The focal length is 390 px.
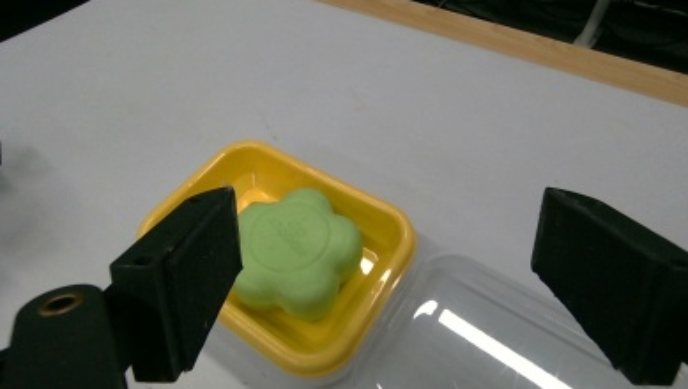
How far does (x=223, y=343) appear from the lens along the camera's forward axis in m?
0.198

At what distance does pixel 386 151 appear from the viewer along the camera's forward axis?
27.0 centimetres

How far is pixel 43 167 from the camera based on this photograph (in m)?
0.283

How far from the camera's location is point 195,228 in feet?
0.250

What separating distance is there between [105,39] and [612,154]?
457 millimetres

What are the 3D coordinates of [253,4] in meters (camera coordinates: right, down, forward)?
(-0.096, -0.203, 0.411)

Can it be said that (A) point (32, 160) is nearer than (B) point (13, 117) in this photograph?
Yes

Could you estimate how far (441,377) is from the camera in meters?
0.180

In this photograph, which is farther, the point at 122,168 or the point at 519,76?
the point at 519,76

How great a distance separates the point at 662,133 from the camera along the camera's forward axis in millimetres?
264

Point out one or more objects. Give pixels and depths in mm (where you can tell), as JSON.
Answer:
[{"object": "soap", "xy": [294, 251], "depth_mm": 175}, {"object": "clear lid", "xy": [474, 336]}]

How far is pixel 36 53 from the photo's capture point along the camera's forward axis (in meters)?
0.377

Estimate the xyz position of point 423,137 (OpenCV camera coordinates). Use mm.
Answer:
(58, -42, 276)

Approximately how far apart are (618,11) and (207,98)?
5.949 ft

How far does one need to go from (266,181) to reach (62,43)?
0.307 metres

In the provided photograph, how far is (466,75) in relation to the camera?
12.44 inches

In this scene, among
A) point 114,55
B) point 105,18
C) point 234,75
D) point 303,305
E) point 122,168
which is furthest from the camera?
point 105,18

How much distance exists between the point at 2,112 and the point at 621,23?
1866 mm
